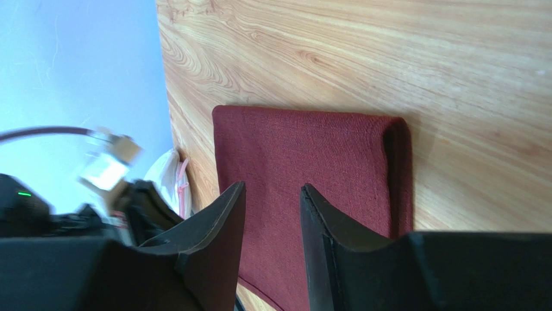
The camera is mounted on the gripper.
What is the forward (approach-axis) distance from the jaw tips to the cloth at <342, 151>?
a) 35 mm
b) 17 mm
a) 35 mm
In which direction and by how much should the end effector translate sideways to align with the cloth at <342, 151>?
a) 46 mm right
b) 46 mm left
a) 46 mm right
